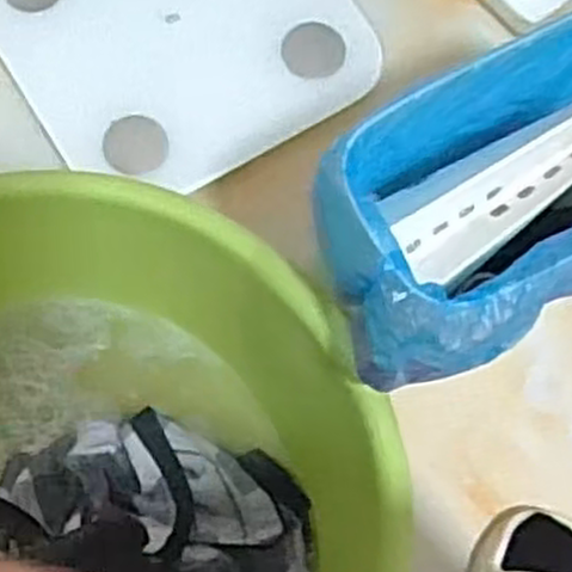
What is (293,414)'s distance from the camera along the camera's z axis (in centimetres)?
67.6

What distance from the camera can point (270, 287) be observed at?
2.028 ft

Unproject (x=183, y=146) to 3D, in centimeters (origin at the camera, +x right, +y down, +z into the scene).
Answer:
(-8.8, -11.8, 78.7)

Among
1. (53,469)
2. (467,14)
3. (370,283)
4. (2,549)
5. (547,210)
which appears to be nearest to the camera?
(2,549)

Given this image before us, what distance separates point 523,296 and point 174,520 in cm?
29.6

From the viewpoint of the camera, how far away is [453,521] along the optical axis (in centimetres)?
74.0

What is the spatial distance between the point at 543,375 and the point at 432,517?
0.500 feet

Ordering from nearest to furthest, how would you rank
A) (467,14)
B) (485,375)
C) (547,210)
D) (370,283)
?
(370,283), (547,210), (485,375), (467,14)

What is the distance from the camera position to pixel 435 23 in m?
0.885

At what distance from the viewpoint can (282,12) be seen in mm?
834

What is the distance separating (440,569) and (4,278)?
40.7 centimetres

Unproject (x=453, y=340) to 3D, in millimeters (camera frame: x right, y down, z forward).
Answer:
(91, 31, 523)

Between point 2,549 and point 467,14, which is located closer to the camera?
point 2,549

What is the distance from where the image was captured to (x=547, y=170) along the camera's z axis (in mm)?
586

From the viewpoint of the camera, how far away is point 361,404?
0.602 m

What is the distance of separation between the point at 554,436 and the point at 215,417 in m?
0.278

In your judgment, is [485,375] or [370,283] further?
[485,375]

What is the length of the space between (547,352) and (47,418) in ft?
1.343

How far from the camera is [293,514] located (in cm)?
69.7

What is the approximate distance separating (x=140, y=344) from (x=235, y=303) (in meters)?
0.120

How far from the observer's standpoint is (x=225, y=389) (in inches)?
29.07

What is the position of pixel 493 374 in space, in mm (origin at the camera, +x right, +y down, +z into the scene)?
(168, 73, 775)

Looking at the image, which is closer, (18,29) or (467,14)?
(18,29)
